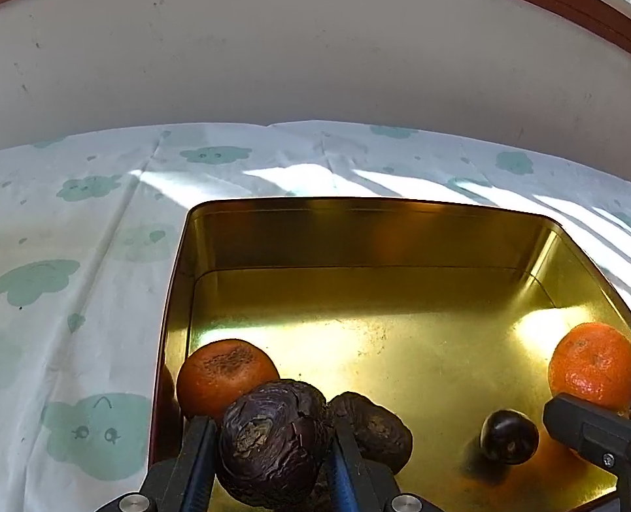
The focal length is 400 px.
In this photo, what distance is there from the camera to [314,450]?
9.1cm

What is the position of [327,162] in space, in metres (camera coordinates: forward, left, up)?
(0.373, -0.013, 0.089)

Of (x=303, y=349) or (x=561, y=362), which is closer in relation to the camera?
(x=561, y=362)

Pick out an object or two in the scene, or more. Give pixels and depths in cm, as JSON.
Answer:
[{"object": "gold tin", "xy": [370, 226], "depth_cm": 23.5}, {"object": "dark plum", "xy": [508, 437], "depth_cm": 14.4}, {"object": "dark wrinkled fruit", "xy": [272, 449], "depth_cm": 9.1}]

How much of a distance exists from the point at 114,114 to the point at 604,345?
62.5cm

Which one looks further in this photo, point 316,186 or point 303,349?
point 316,186

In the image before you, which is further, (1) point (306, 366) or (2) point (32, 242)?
(2) point (32, 242)

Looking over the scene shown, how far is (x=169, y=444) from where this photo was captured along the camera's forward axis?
0.383 feet

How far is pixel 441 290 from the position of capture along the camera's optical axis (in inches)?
9.52

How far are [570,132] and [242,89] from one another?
0.56 m

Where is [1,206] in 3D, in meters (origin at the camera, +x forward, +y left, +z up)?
(0.294, 0.290, 0.061)

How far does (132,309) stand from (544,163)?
50.5 cm

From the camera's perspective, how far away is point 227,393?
13.9cm

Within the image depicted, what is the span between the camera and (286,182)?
33.6 cm

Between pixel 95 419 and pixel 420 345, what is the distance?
0.548ft

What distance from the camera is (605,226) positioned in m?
0.37

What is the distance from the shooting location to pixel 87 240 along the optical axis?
0.26 m

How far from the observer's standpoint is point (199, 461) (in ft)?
0.27
